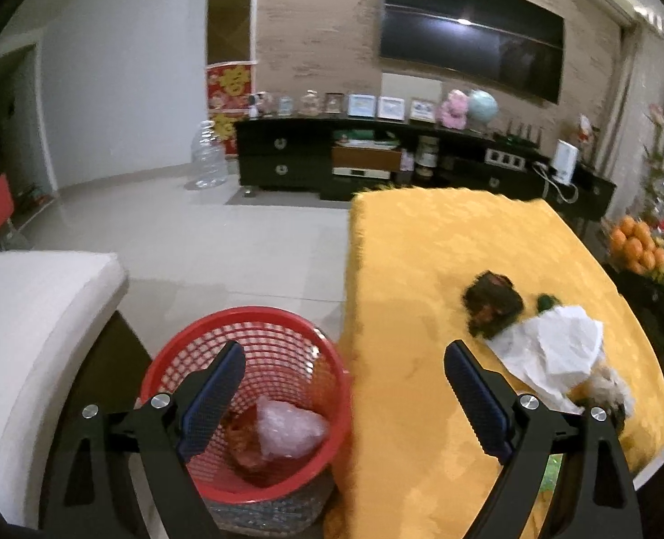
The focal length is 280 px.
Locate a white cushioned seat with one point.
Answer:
(32, 332)

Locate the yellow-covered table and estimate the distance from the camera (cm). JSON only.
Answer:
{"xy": [416, 251], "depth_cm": 41.7}

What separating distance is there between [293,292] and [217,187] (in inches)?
43.14

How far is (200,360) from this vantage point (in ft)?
0.957

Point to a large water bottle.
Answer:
(208, 159)

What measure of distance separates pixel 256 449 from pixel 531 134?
6.341 feet

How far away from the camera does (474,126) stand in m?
1.248

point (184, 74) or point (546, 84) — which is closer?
point (546, 84)

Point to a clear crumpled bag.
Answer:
(289,429)

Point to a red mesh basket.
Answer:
(253,332)

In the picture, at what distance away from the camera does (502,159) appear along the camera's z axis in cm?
116.3

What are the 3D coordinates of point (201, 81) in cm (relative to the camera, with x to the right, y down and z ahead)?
(-89.7, -126.9, 142.2)

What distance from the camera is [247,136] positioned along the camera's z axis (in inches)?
49.18

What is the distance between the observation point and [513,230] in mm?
493

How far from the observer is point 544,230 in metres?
0.507

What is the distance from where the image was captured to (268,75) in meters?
1.406

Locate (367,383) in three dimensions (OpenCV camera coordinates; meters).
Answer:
(0.033, 0.108, 0.246)

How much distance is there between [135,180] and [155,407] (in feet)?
8.416

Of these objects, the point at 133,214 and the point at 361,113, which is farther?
the point at 133,214

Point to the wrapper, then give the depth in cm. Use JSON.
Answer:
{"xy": [493, 303], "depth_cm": 26.4}

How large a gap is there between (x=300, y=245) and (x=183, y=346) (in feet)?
2.857

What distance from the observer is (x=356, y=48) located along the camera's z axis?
50.10 inches

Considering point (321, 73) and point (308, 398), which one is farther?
point (321, 73)
